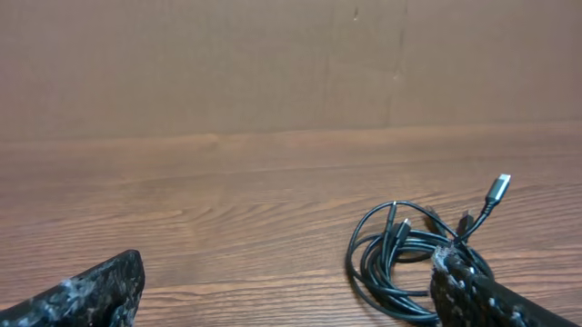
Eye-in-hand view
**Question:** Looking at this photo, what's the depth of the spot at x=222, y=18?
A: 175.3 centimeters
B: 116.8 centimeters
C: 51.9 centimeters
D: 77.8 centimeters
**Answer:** C

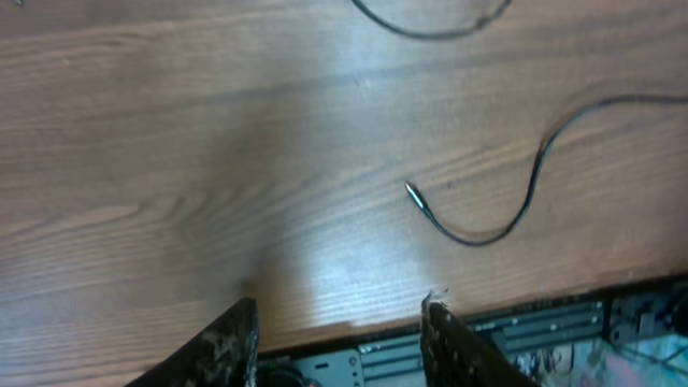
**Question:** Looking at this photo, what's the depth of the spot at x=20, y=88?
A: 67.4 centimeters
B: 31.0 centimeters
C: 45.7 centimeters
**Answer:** B

